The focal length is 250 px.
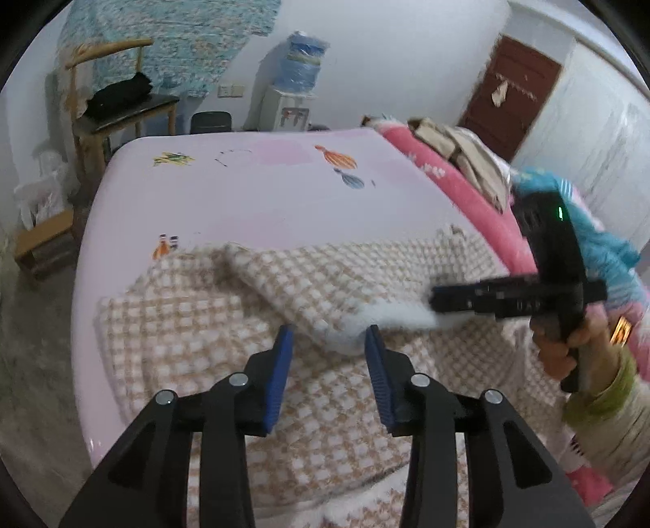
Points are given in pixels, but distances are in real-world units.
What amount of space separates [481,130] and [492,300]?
2.85m

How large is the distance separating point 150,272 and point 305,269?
0.401 feet

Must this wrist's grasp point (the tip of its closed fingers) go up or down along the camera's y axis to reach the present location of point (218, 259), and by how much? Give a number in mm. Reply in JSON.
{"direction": "up", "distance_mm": 46}

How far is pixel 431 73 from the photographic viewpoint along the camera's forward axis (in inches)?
57.45

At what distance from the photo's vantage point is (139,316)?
0.13m

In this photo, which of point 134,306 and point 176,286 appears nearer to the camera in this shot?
point 134,306

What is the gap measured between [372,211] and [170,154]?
31.5 centimetres

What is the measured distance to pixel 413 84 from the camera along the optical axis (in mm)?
1510

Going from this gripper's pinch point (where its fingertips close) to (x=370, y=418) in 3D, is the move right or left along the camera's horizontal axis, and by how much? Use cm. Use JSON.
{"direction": "right", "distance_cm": 2.8}

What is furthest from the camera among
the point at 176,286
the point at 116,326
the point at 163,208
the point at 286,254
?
the point at 163,208

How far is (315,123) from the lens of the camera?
150.1cm

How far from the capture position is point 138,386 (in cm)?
10.8

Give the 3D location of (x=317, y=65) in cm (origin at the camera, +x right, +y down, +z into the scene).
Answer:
(-4.6, -120.9, 107.1)

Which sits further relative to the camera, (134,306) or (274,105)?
(274,105)

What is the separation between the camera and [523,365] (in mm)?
189

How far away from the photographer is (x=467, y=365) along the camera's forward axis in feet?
0.62

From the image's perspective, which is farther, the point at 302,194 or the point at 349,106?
the point at 349,106

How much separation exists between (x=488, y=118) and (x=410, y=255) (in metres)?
2.82

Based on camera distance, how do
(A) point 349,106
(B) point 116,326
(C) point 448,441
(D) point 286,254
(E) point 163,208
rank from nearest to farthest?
(C) point 448,441, (B) point 116,326, (D) point 286,254, (E) point 163,208, (A) point 349,106

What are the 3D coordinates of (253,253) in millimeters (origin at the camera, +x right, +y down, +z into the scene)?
(-53, -16, 180)

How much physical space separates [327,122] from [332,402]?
71.64 inches

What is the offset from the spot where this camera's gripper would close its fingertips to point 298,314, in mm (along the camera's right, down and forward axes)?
(-17, -9, 27)

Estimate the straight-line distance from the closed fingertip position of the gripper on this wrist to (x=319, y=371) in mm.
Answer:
31

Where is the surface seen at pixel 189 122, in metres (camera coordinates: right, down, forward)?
(-0.766, -0.857, 1.071)

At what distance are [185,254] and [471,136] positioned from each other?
73.5cm

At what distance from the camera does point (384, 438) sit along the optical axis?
127mm

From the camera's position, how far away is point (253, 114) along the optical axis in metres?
1.36
